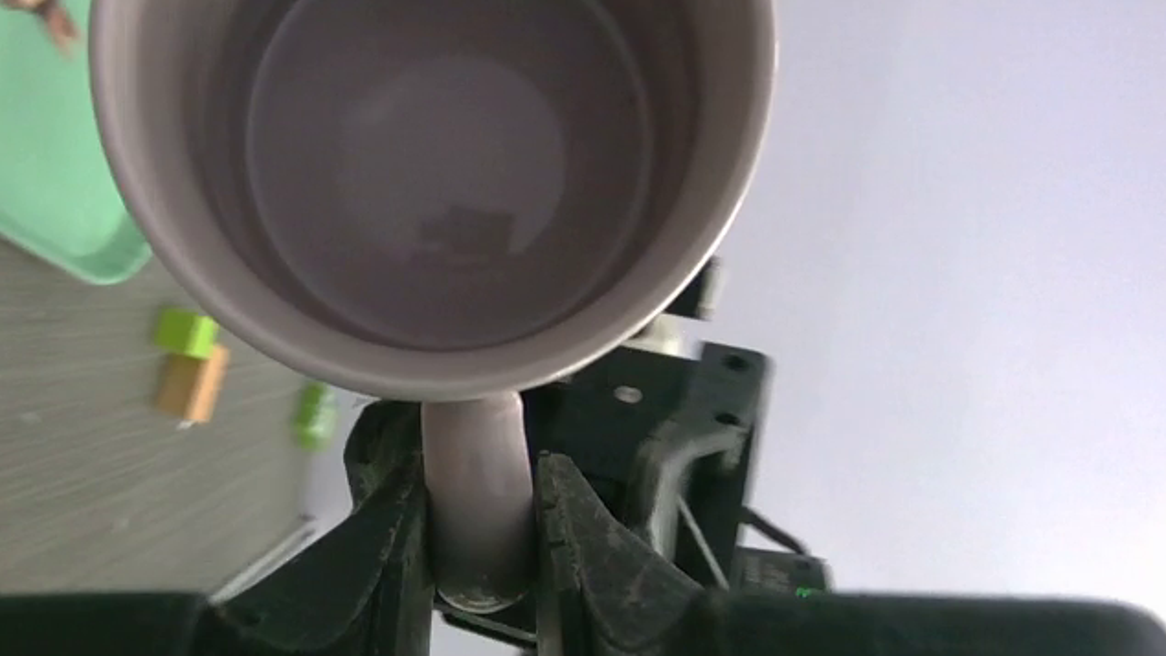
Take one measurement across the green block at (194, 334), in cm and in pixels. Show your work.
Actual size: about 3.4 cm
Endpoints: (159, 326), (216, 340)
Size in the image = sqrt((216 - 159)^2 + (340 - 326)^2) = 59 px
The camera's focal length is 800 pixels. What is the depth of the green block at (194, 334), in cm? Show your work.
Distance = focal length * actual size / size in the image = 800 * 3.4 / 59 = 46.1 cm
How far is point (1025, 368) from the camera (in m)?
0.778
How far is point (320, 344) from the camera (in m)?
0.107
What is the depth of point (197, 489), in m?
0.580
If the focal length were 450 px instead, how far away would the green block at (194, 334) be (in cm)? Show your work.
Distance = focal length * actual size / size in the image = 450 * 3.4 / 59 = 25.9 cm
